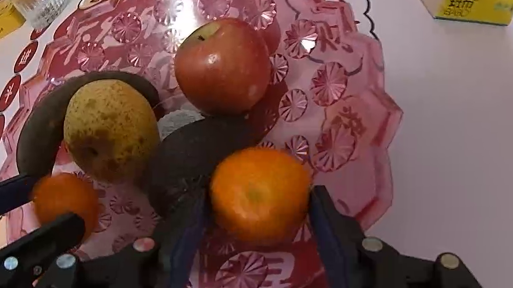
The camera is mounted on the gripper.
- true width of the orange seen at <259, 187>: 0.042 meters
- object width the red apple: 0.063 meters
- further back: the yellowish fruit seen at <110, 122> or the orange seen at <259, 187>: The yellowish fruit
